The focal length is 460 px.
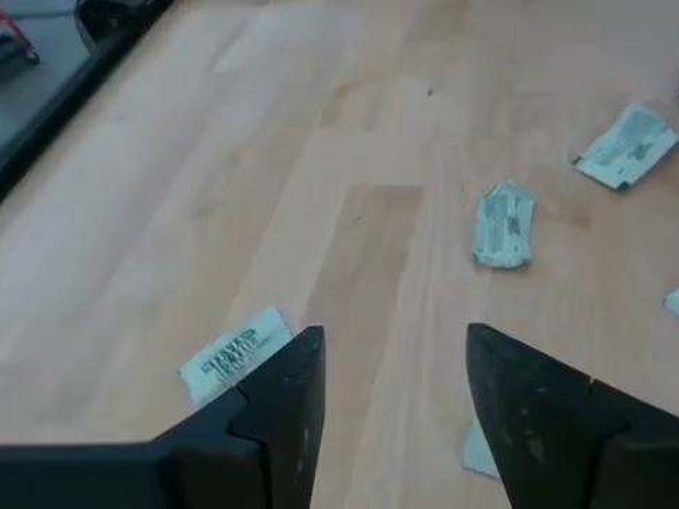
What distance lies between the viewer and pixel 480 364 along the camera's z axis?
0.096 meters

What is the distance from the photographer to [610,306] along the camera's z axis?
21.3cm

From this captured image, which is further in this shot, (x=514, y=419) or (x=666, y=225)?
(x=666, y=225)

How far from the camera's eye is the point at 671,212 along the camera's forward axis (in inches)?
9.14

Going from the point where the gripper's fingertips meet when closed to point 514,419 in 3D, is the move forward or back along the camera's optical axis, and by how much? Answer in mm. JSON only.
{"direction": "back", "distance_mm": 28}

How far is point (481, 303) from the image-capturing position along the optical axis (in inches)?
9.09

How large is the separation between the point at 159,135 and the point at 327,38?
6.74 inches

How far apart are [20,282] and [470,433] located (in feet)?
1.040

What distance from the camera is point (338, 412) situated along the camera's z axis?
0.713 ft

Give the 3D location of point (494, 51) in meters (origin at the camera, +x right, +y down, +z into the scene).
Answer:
(0.118, -0.154, 0.345)

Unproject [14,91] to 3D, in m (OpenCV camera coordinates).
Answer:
(-1.836, -0.925, 2.619)

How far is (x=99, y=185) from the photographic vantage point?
37.0 cm

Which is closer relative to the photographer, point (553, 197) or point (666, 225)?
point (666, 225)

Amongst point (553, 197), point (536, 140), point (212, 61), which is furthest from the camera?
point (212, 61)

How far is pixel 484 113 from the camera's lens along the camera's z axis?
308mm

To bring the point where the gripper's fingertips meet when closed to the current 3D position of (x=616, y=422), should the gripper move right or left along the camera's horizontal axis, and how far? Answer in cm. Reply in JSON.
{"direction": "right", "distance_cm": 2.5}

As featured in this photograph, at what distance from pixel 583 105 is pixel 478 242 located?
12.8 centimetres

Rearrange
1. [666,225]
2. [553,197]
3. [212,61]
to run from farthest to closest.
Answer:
1. [212,61]
2. [553,197]
3. [666,225]

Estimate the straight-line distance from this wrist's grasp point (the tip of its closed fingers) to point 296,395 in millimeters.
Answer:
40

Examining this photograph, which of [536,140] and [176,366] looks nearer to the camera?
[176,366]

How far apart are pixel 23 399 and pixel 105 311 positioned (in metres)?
0.065

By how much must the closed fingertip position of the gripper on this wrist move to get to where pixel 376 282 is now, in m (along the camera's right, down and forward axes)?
(0.008, -0.005, 0.145)

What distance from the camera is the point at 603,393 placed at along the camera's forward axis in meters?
0.069

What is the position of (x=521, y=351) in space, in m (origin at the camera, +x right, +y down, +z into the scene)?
(0.035, 0.019, 0.087)

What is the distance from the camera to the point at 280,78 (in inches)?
15.58

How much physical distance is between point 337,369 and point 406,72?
0.242m

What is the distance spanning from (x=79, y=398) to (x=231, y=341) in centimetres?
9.3
